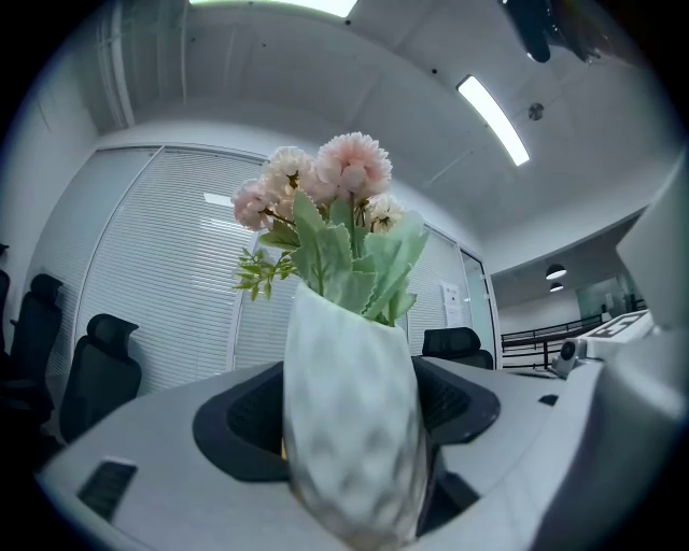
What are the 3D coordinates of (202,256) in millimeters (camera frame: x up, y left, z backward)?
(109, 730, -665)

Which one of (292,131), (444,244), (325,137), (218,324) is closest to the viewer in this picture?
(218,324)

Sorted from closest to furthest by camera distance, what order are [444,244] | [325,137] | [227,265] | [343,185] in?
[343,185] → [227,265] → [325,137] → [444,244]

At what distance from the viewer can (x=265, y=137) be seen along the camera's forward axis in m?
1.046

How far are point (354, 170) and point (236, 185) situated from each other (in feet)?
3.804

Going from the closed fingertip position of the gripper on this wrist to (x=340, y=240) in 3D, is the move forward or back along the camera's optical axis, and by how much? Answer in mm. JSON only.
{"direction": "back", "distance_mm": 21}

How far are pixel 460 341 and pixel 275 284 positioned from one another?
1.071 meters

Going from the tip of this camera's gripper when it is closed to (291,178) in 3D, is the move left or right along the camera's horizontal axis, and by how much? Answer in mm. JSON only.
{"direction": "left", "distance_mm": 48}

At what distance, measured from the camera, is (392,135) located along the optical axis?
1690 millimetres

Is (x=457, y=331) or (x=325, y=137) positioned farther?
(x=325, y=137)

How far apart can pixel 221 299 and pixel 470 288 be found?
2.489m

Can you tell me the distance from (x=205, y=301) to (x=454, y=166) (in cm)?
321.2

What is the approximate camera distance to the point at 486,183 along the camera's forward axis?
199.9 centimetres

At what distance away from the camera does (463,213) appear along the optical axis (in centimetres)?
237.4

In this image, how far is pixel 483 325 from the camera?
1.761 m

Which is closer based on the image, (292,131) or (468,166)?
(292,131)

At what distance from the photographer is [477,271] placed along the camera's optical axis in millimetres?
2090

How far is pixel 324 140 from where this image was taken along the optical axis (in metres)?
1.350

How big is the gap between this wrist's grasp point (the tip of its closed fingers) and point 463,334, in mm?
986

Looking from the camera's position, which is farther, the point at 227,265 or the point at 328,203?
the point at 227,265

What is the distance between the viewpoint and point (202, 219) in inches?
27.77

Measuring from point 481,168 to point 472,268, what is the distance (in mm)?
1619

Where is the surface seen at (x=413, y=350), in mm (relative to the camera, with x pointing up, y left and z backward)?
(-526, -490, -1070)

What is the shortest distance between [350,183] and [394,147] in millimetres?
2561

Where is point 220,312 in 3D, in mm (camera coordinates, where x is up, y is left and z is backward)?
(-163, 590, -640)

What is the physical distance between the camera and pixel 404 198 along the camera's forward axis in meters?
1.596

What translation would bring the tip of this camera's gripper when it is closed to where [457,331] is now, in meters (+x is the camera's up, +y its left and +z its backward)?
(-0.263, -0.636, -0.703)
